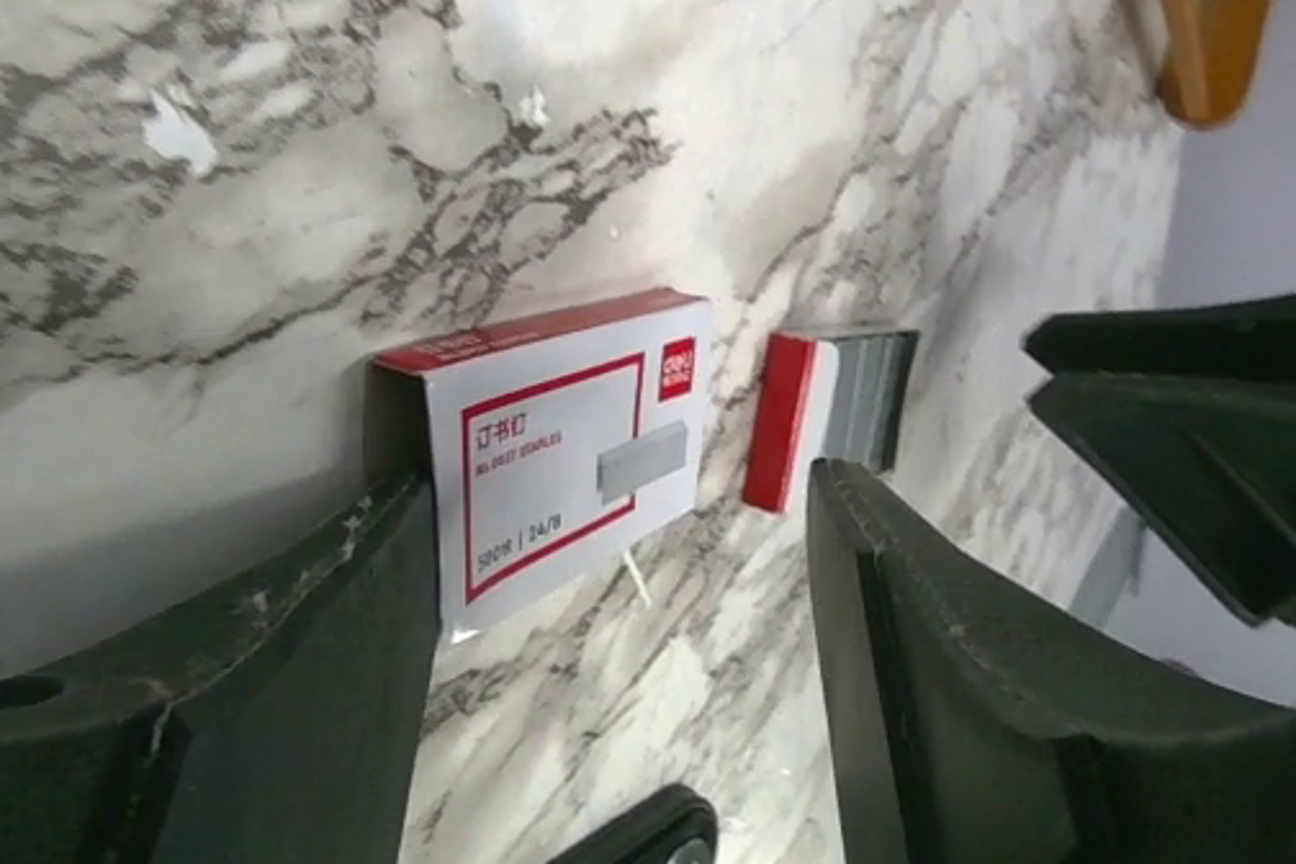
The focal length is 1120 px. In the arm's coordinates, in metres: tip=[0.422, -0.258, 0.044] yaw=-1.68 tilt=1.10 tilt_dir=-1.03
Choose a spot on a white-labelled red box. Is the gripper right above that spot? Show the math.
White-labelled red box: pixel (543, 407)
Spot straight below the gripper: (536, 459)
Gap right in the image ~ 0.002 m
Gap up in the image ~ 0.007 m
Image right, in the arm's axes = (cos(yaw), sin(yaw)) = (cos(-1.68), sin(-1.68)) = (-0.109, -0.994)
Image up, in the arm's axes = (-sin(yaw), cos(yaw)) = (0.994, -0.109)
Move = gap right * image right + gap up * image up = 0.002 * (-0.109, -0.994) + 0.007 * (0.994, -0.109) = (0.007, -0.003) m
New position = tip + move = (0.422, -0.258) + (0.007, -0.003) = (0.429, -0.261) m
Length of the move = sqrt(0.007**2 + (-0.003)**2) = 0.008 m
Lined up (within 0.02 m)? 0.008 < 0.02, so yes
